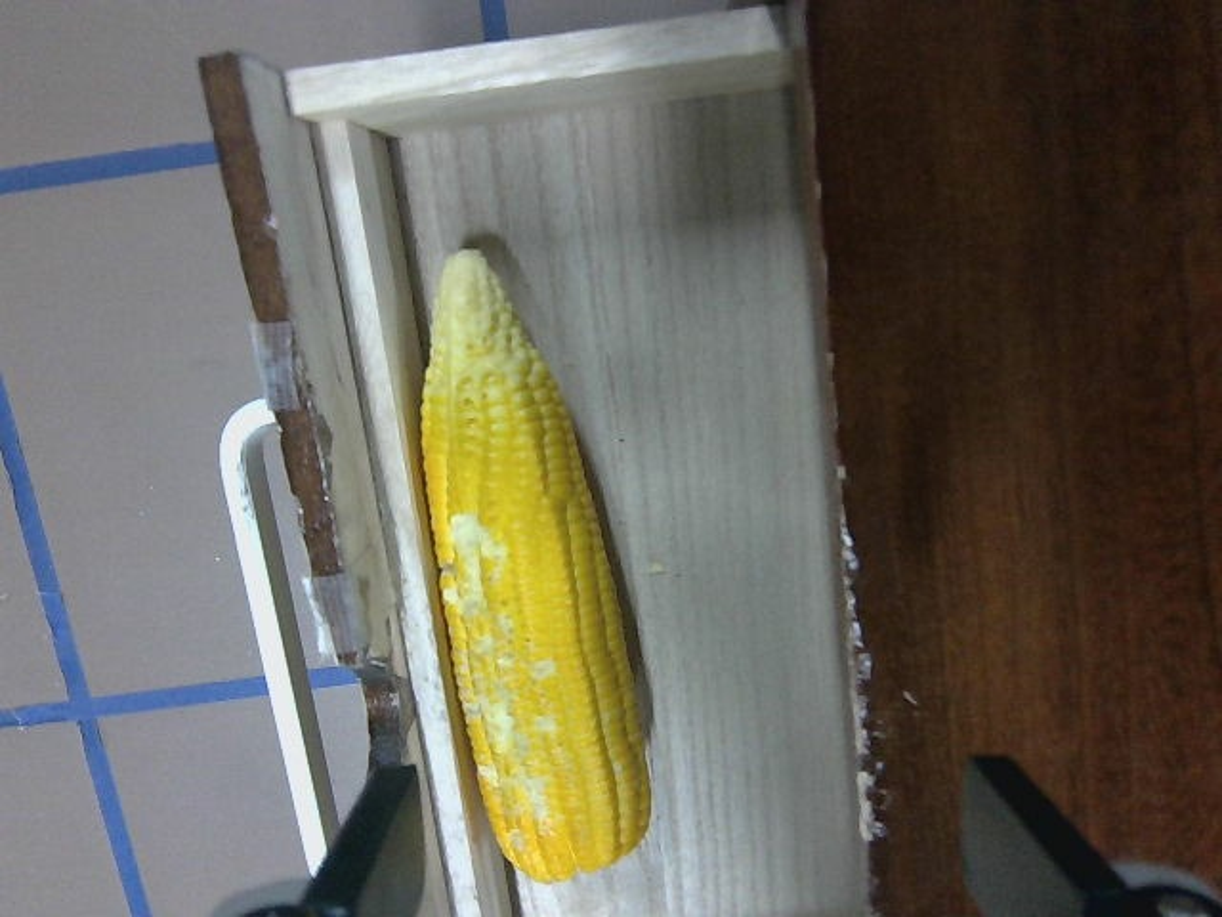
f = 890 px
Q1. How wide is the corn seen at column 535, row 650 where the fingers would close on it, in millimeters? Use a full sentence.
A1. The real-world width of the corn seen at column 535, row 650 is close to 50 mm.

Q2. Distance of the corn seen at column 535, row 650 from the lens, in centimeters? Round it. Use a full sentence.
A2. The camera sees the corn seen at column 535, row 650 at a depth of 26 cm.

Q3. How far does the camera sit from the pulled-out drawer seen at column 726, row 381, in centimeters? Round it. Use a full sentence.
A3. Along the camera's viewing axis, the pulled-out drawer seen at column 726, row 381 is 29 cm out.

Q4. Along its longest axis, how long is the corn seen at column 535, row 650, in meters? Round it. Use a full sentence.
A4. Lengthwise, the corn seen at column 535, row 650 comes in at around 0.19 m.

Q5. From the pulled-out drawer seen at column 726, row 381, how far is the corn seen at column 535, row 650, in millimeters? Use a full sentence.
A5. The direct distance between the pulled-out drawer seen at column 726, row 381 and the corn seen at column 535, row 650 works out to 107 mm.

